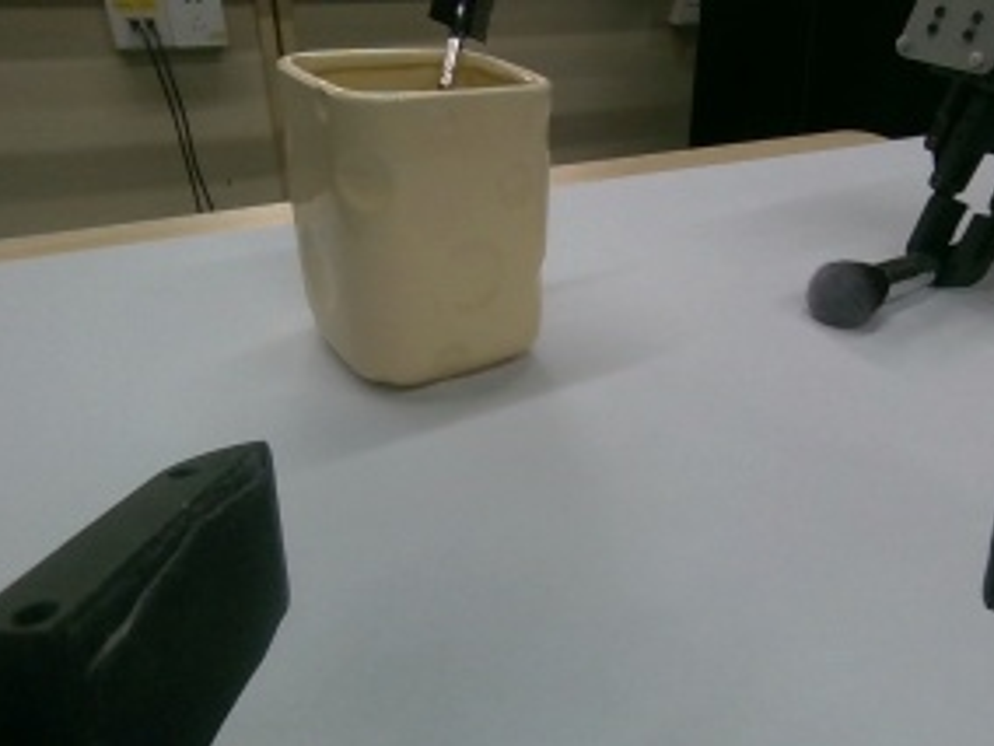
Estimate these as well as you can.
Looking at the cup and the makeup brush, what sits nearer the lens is the cup.
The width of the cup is 93 mm.
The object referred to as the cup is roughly 135 mm long.
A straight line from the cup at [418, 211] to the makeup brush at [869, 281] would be 213 mm long.
